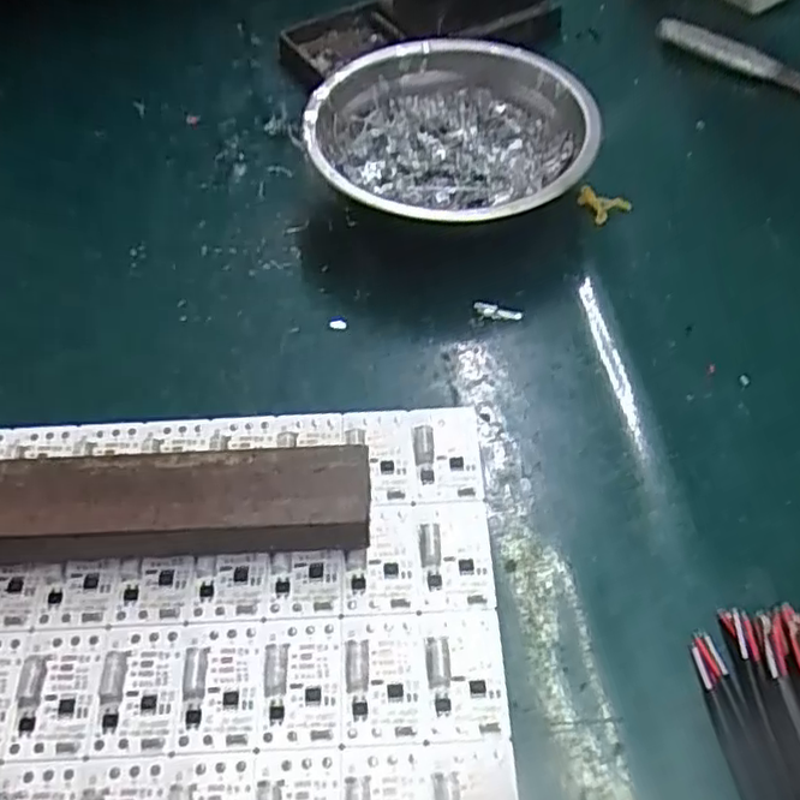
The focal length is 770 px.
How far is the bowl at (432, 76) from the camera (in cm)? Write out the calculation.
Edge pixels: (302, 131), (602, 131)
True size ≈ 13.7 cm
Size in pixels = 602 - 302 = 300 px
Distance from the camera = focal length · true size / size in pixels = 770 · 13.7 / 300 = 35.2 cm
